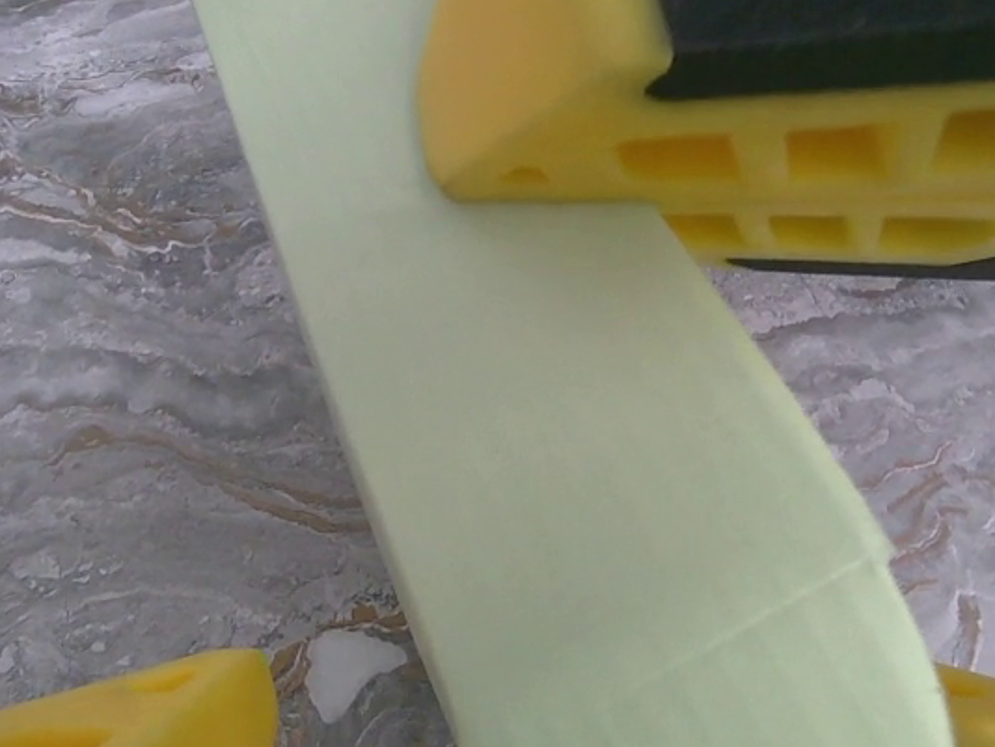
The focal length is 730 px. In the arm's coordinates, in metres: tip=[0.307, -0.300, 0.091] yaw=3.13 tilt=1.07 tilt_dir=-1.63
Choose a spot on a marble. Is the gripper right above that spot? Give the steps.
Marble: pixel (149, 503)
Going straight down, the gripper lands at: (552, 691)
Gap right in the picture ≈ -0.093 m
Gap up in the picture ≈ 0.059 m
Picture right, in the arm's axes = (cos(yaw), sin(yaw)) = (cos(3.13), sin(3.13)) = (-1.000, 0.012)
Picture up, in the arm's axes = (-sin(yaw), cos(yaw)) = (-0.012, -1.000)
Move = gap right × picture right + gap up × picture up = -0.093 × (-1.000, 0.012) + 0.059 × (-0.012, -1.000) = (0.092, -0.060) m
Target = tip + move = (0.307, -0.300) + (0.092, -0.060) = (0.399, -0.360) m
Length of the move = √(0.092² + (-0.060)²) = 0.110 m
Lined up (within 0.02 m)? 0.110 ≥ 0.02, so no
